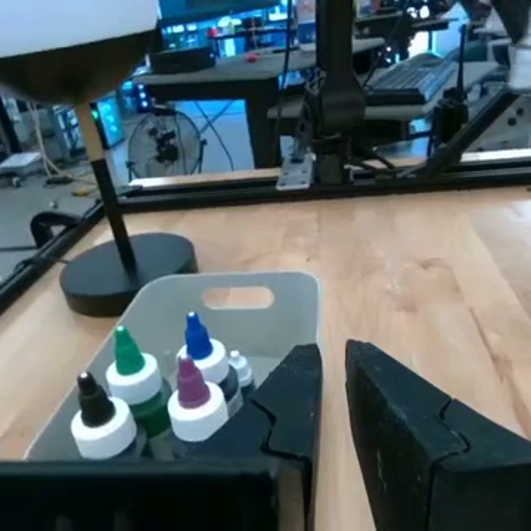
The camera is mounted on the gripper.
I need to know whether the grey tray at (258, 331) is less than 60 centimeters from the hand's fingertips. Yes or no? Yes.
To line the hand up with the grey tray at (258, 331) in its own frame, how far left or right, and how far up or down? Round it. 3 centimeters to the left, 13 centimeters down.
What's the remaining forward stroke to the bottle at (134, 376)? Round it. 12 centimeters.
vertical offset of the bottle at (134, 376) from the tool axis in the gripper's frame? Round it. 8 centimeters down.
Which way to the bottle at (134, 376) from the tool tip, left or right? Left.
